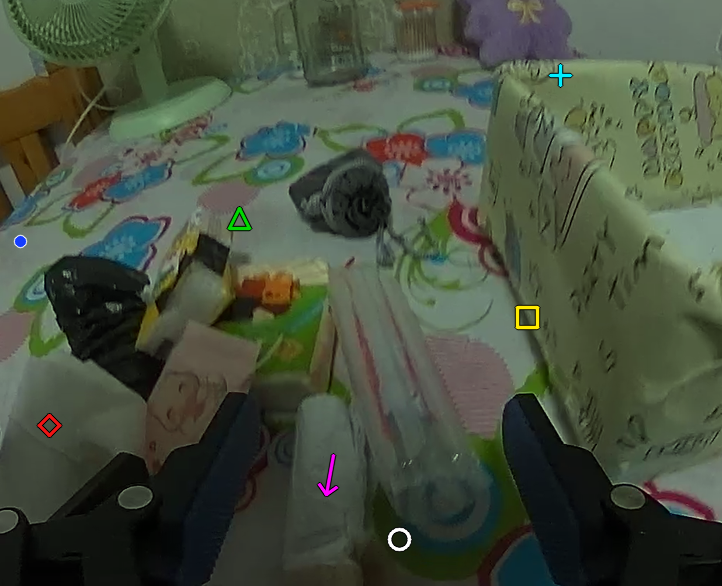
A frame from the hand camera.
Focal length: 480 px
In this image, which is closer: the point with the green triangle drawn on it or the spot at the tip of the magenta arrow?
spot at the tip of the magenta arrow
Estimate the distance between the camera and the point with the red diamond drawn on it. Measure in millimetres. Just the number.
147
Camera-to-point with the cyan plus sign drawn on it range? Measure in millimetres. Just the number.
186
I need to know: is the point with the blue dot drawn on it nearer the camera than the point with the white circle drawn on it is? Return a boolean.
False
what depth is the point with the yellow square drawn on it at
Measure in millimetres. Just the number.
196
